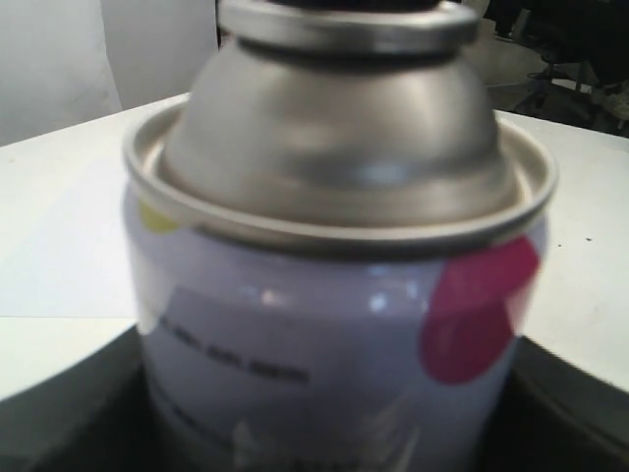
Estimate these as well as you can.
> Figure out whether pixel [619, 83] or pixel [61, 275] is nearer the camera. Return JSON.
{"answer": "pixel [61, 275]"}
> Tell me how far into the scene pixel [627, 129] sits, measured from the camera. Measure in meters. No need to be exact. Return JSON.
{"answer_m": 2.26}
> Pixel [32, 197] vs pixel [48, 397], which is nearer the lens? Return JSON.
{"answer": "pixel [48, 397]"}
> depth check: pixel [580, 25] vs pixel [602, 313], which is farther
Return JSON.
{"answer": "pixel [580, 25]"}
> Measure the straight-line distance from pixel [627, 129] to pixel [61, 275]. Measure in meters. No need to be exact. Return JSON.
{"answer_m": 2.58}
